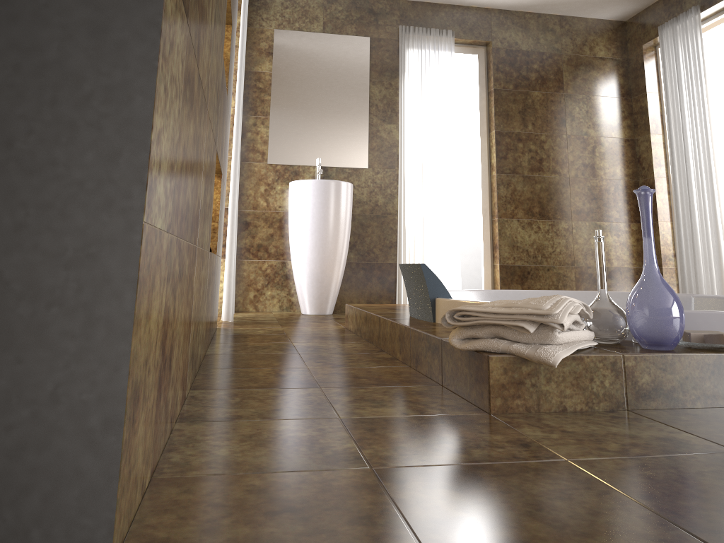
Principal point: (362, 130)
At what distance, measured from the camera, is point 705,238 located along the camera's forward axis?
429 cm

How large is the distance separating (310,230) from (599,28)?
3.16 metres

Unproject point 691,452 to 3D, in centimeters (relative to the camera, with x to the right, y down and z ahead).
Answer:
(58, 57, 108)

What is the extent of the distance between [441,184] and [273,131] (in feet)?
4.47

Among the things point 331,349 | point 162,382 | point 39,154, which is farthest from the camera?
point 331,349

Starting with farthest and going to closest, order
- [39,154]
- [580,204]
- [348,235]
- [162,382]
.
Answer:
[580,204]
[348,235]
[162,382]
[39,154]

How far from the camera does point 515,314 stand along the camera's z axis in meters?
1.40

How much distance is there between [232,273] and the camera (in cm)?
334

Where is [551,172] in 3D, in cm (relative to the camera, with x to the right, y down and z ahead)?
(155, 34, 500)

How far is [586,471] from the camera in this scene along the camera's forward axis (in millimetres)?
970

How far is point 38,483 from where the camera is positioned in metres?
0.64

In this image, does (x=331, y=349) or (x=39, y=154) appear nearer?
(x=39, y=154)

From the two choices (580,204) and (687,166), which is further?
(580,204)

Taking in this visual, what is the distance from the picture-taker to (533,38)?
17.2ft

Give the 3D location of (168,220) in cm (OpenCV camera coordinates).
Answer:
(-30, 14, 94)

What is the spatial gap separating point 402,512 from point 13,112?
2.28 feet

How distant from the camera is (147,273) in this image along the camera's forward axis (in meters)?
0.76

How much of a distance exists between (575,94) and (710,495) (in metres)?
4.60

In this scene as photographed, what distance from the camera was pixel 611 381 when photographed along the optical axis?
1.41 metres

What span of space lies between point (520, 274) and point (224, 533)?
4.33 m

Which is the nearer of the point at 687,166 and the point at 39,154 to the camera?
the point at 39,154

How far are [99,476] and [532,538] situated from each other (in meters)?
0.50

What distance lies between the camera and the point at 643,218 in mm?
1601
